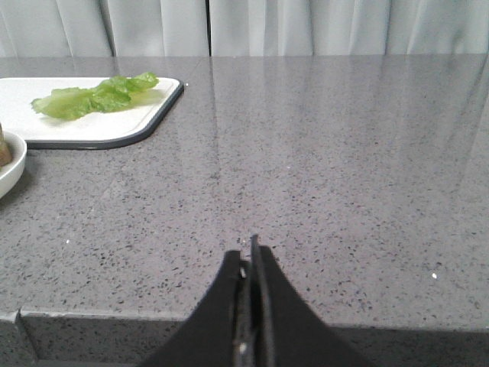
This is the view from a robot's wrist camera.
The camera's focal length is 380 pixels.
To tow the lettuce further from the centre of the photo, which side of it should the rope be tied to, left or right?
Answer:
left
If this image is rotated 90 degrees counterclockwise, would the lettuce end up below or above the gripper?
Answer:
below
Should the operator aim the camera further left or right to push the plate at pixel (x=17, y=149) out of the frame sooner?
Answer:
right
